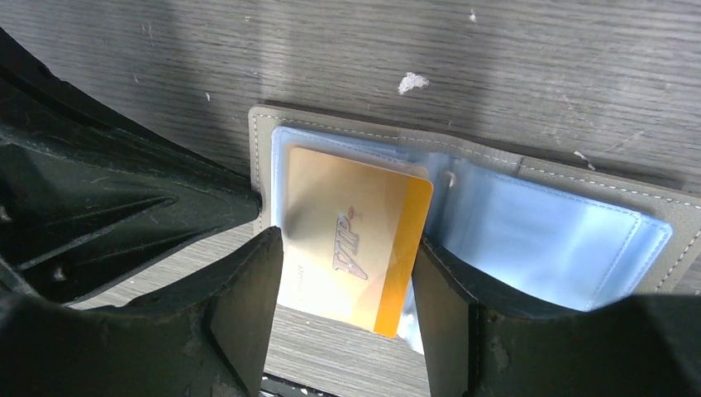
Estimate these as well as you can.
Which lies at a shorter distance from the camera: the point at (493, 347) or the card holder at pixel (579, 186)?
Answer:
the point at (493, 347)
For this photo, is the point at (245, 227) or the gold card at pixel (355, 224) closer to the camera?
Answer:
the gold card at pixel (355, 224)
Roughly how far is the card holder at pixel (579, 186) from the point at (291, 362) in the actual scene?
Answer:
7.2 inches
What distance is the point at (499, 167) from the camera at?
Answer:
4.9 inches
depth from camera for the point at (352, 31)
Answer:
4.8 inches
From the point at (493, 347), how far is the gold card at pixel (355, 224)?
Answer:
3.1 inches
